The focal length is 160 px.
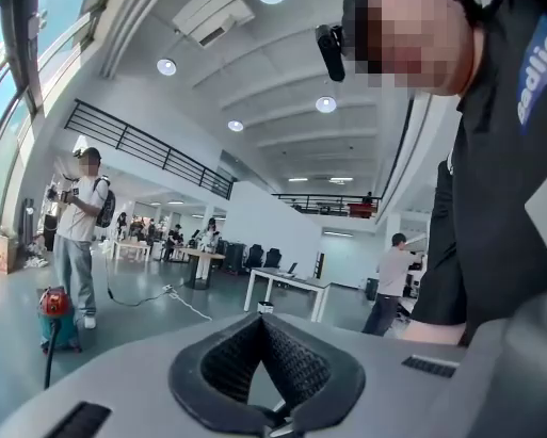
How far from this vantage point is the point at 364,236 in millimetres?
5904

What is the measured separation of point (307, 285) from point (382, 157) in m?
6.45

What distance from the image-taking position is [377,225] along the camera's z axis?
16.004 feet

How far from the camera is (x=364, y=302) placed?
420.1cm

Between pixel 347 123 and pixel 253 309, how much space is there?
22.461 feet

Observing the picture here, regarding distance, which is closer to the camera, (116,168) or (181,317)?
(181,317)

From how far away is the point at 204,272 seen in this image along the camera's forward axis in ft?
11.59

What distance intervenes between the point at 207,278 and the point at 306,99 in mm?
6302

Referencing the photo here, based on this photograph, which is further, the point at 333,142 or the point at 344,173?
the point at 344,173

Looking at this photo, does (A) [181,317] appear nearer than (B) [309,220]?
Yes

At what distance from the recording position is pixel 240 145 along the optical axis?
23.405ft

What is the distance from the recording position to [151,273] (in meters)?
3.04

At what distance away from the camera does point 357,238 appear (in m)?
5.97

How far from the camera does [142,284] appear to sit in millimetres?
2275

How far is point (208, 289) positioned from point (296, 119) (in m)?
6.56

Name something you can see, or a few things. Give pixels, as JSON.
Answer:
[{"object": "distant vacuum cleaner", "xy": [53, 315]}]

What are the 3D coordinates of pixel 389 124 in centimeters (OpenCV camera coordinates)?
(366.4, -303.6, 420.4)

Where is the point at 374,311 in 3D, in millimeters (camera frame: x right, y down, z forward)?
(1444, 1255, 1853)
